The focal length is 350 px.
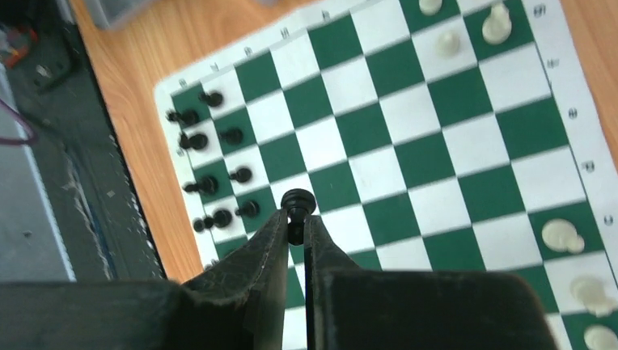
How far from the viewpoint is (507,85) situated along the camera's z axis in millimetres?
241

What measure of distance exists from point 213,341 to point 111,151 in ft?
1.223

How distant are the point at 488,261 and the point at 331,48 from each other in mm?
203

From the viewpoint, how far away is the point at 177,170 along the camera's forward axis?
1.111 ft

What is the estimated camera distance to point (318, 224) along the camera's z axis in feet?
0.424

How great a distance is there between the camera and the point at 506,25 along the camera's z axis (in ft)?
0.769

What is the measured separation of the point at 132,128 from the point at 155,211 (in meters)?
0.088

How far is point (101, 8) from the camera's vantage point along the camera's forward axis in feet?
1.178

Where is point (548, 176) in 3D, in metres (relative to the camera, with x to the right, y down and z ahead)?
(0.165, 0.001, 0.236)

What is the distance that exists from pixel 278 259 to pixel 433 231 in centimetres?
18.3

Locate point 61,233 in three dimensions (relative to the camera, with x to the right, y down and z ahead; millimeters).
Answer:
(-284, 67, 396)

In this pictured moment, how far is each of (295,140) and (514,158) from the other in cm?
16.6

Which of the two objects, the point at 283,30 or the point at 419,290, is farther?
the point at 283,30

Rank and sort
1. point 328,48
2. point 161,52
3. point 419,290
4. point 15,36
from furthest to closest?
1. point 15,36
2. point 161,52
3. point 328,48
4. point 419,290

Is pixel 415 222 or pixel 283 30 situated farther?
pixel 283 30

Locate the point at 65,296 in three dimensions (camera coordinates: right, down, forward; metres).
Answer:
(-0.023, 0.012, 0.033)

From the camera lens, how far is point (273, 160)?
304 millimetres

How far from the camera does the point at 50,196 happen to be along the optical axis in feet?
1.307

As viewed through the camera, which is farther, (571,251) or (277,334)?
(571,251)

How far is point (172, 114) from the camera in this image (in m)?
0.312

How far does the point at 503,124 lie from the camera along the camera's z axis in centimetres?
24.4

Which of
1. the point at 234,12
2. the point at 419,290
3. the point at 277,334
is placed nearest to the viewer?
the point at 419,290

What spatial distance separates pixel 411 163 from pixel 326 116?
78 millimetres
